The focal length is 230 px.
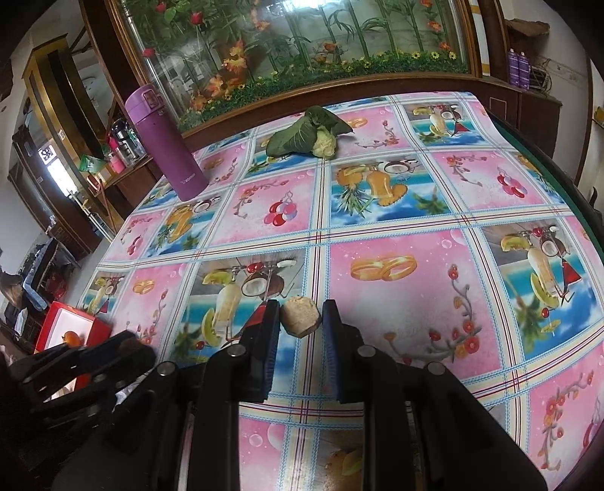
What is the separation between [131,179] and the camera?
4.105 ft

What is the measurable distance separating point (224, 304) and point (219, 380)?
14.8cm

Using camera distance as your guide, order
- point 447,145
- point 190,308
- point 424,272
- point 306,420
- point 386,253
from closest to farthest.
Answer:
point 306,420 → point 424,272 → point 386,253 → point 190,308 → point 447,145

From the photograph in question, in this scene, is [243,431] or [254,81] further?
[254,81]

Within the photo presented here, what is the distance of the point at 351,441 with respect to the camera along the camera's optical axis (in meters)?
0.102

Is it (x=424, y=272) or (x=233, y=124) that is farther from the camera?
(x=233, y=124)

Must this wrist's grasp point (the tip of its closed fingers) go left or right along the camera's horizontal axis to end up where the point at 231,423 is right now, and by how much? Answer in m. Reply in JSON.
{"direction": "left", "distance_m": 0.019}

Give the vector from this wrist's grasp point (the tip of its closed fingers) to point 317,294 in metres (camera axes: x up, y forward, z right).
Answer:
(0.001, 0.052, 0.014)

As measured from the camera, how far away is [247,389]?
0.065 meters

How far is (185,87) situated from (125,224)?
113.1 cm

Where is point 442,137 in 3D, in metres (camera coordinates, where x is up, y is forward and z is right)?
(0.180, 0.290, 0.231)

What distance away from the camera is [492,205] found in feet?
0.584

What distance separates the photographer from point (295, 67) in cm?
93.3

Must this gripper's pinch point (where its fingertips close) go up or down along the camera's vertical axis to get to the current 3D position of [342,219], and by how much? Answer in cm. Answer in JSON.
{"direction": "up", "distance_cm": 6.7}

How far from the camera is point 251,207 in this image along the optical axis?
0.297 m

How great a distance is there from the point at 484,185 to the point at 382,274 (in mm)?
179

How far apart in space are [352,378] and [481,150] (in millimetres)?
360

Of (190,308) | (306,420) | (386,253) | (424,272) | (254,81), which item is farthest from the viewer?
(254,81)

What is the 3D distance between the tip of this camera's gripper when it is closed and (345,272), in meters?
0.071

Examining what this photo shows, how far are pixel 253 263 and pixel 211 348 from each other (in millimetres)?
90

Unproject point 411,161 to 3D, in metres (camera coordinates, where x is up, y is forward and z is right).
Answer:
(0.115, 0.265, 0.148)

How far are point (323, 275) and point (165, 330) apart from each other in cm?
17.1

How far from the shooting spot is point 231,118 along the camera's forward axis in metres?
1.084

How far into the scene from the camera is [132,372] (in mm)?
102

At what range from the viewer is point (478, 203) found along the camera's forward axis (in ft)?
0.611

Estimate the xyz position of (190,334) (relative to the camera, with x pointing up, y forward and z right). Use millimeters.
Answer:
(-80, 190, -101)

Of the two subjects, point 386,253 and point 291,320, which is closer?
point 291,320
